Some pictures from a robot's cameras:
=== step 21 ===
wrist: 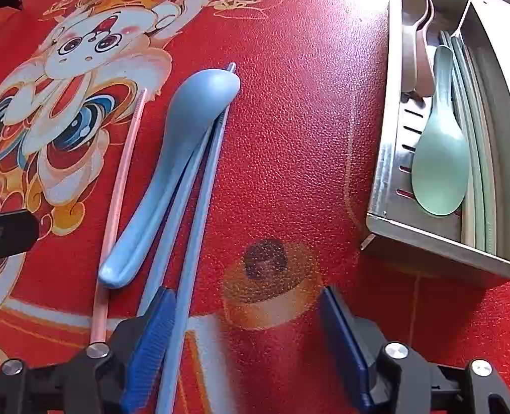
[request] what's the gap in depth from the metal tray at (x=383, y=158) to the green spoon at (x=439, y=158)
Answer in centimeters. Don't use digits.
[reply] Three centimetres
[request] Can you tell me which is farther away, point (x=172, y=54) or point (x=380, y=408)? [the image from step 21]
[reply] Point (x=172, y=54)
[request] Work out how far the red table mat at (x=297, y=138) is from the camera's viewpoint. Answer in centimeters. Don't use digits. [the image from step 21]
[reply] Eighteen centimetres
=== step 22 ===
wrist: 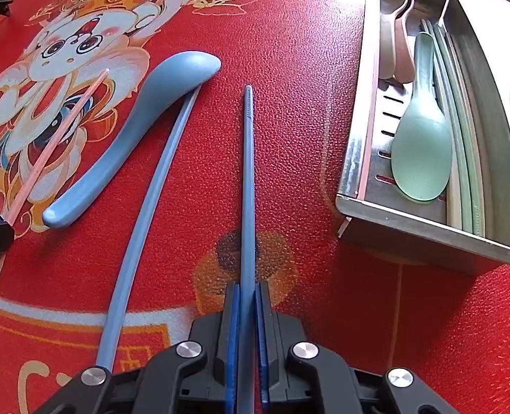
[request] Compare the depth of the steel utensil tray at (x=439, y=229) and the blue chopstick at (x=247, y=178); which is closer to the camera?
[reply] The steel utensil tray
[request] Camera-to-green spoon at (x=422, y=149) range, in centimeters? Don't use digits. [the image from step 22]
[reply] Fifteen centimetres
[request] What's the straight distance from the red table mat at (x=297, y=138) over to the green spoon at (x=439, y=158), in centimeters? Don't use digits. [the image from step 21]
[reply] Eight centimetres
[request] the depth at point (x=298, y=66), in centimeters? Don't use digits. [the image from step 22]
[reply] Twenty centimetres
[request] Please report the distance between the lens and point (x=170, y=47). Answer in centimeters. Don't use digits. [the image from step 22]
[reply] Twenty-two centimetres
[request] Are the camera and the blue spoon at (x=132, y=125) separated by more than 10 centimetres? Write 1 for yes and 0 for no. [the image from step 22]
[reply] 1
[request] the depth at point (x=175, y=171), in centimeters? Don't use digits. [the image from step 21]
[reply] Sixteen centimetres
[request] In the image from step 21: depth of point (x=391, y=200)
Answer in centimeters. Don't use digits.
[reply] Sixteen centimetres
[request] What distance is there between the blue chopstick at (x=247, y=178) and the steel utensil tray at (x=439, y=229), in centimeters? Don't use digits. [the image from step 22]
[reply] Nine centimetres
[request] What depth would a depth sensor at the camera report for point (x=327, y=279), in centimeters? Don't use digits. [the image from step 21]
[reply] Fourteen centimetres
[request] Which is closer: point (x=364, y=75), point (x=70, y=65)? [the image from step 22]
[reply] Point (x=364, y=75)
